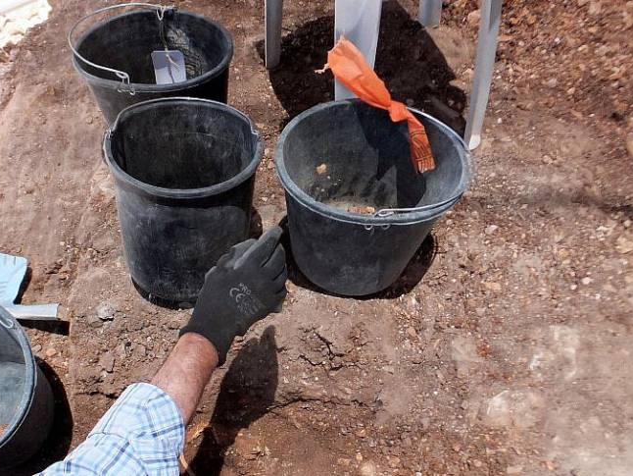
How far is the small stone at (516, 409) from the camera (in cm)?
185.8
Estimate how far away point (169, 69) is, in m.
2.781
